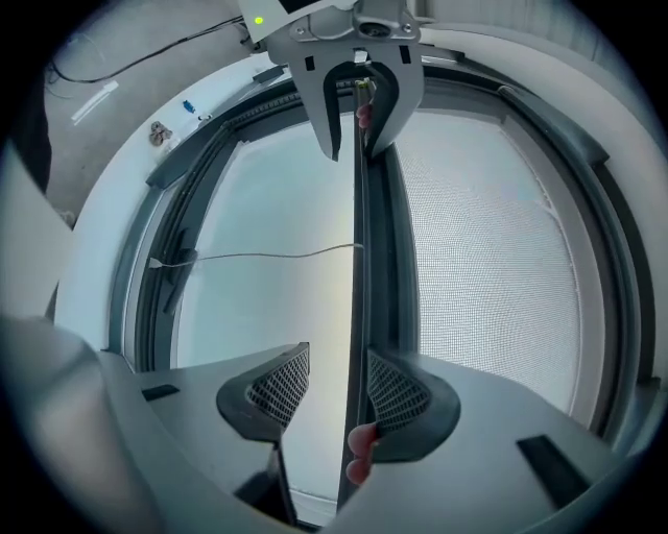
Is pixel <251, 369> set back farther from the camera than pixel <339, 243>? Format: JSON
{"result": false}
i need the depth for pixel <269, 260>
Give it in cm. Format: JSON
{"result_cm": 22.5}
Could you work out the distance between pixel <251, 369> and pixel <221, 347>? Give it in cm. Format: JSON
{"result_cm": 21.8}
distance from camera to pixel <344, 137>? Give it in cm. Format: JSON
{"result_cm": 27.5}
